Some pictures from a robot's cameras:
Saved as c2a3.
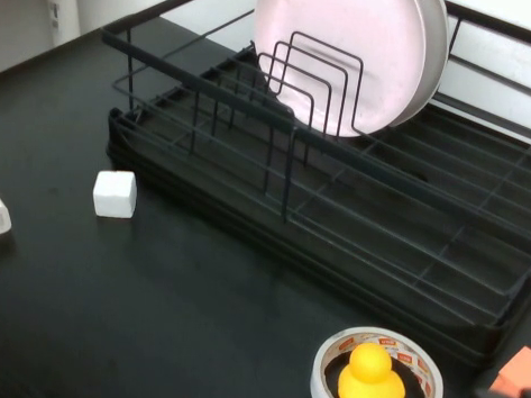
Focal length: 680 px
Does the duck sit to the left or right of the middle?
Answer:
right
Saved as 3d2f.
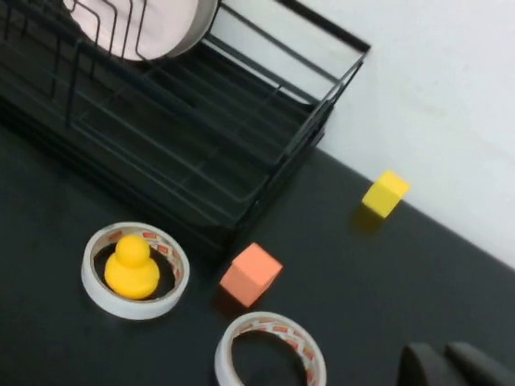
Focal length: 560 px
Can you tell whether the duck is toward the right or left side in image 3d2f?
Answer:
left
